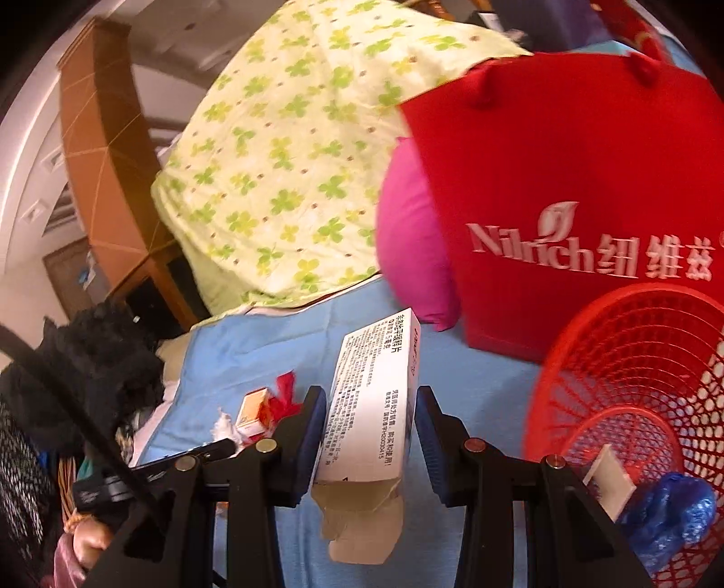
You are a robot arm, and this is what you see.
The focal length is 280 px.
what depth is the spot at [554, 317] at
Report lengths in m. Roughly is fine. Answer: I'd estimate 0.24 m.
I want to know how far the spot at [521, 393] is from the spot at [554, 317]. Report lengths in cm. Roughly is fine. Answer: 11 cm or so.
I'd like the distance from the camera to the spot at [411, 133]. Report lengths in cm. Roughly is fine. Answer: It's about 24 cm away.
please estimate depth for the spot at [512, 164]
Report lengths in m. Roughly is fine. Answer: Looks like 0.18 m.
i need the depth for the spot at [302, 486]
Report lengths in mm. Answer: 72 mm from the camera.
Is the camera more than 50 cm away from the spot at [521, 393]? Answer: No
